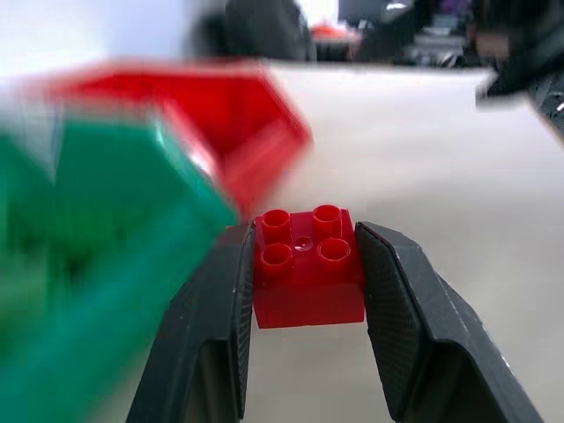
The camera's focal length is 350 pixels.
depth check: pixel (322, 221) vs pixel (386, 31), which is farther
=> Pixel (386, 31).
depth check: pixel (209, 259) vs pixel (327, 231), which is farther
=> Pixel (327, 231).
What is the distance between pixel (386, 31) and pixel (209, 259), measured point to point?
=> 9 inches.
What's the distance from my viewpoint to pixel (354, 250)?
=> 4 inches.
